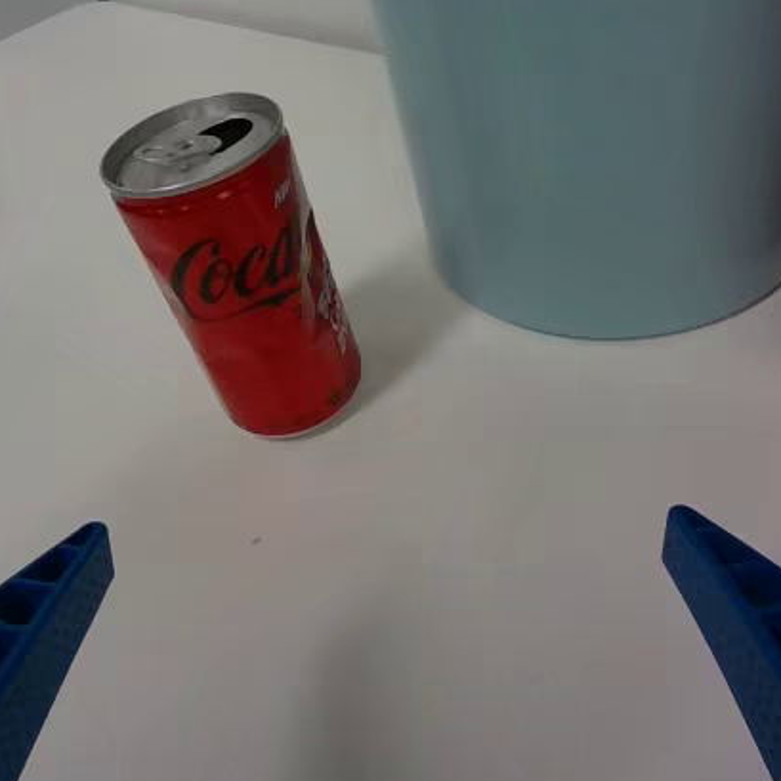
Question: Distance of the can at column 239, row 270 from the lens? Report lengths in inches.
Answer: The camera is separated from the can at column 239, row 270 by 8.2 in.

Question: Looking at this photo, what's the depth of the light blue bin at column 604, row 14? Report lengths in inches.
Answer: The light blue bin at column 604, row 14 has a depth from the camera of 7.2 in.

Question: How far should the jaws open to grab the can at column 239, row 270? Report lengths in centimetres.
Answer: To fit around the can at column 239, row 270, the fingers should spread 4.9 cm.

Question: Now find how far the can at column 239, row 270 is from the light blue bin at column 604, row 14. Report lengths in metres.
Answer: The real-world distance between the light blue bin at column 604, row 14 and the can at column 239, row 270 is approximately 0.115 m.

